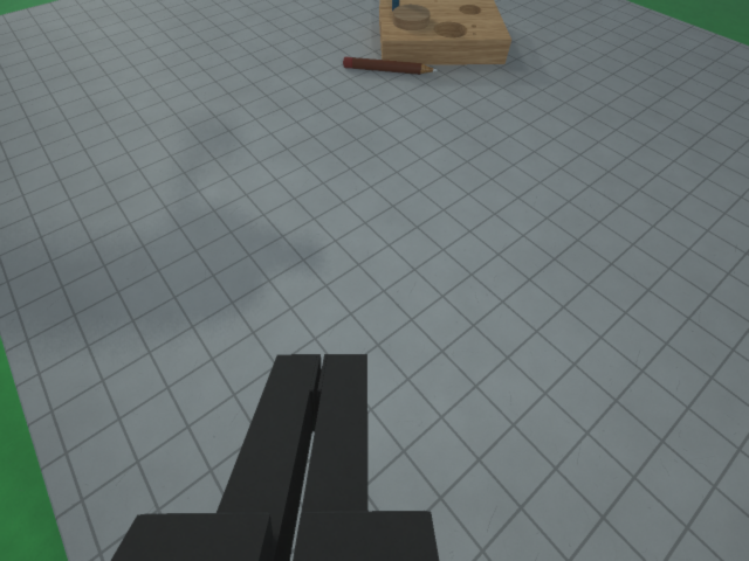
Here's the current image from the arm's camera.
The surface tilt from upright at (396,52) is 0 deg.
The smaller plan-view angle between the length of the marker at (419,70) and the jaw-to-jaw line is 10 deg.
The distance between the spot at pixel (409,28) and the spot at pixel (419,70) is 0.065 meters.
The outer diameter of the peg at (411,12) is 0.052 meters.
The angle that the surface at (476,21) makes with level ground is 1 deg.
